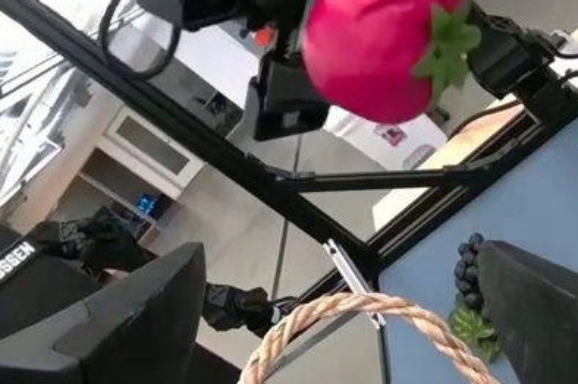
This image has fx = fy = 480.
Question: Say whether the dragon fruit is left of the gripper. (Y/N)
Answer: N

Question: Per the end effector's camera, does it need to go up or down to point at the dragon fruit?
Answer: Up

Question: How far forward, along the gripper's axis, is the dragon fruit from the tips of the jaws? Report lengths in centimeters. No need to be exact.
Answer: 8 cm

